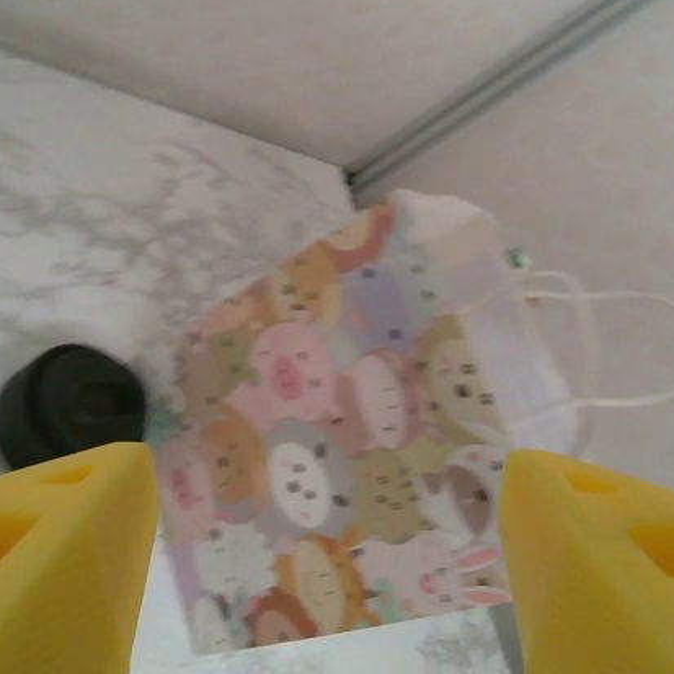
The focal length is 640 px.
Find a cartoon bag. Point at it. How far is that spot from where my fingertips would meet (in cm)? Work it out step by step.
Where the fingertips would meet: at (330, 478), depth ~ 9.5 cm
Cartoon bag: at (361, 389), depth ~ 35.3 cm
Ahead = object depth - fingertip depth = 35.3 - 9.5 = 25.8 cm
Right of the fingertips ~ 2.0 cm
Down from the fingertips ~ 3.1 cm
Total distance = sqrt(ahead**2 + right**2 + down**2) = sqrt(25.8**2 + 2.0**2 + 3.1**2) = 26.1 cm
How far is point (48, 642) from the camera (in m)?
0.062
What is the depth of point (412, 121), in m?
0.864
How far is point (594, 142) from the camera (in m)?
0.739
